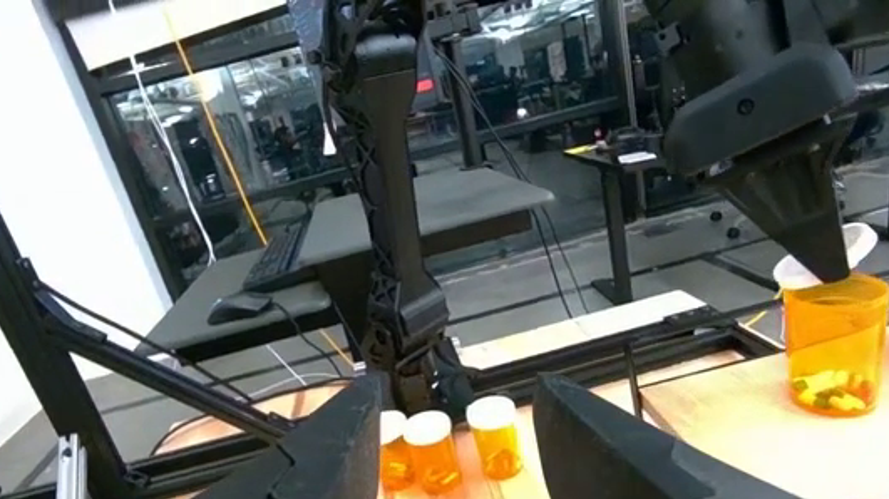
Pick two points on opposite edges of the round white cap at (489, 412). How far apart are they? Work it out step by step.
Actual span ≈ 4.5 cm
Endpoints: (466, 412), (514, 412)
Span in pixels = 514 - 466 = 48 px
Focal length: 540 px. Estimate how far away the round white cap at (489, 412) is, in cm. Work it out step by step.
Depth = focal length * actual span / span in pixels = 540 * 4.5 / 48 = 50.6 cm
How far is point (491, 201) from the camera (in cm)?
101.3
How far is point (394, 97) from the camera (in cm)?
47.6
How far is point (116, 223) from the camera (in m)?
3.39
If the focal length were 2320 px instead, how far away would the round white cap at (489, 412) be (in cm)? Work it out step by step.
Depth = focal length * actual span / span in pixels = 2320 * 4.5 / 48 = 217.5 cm
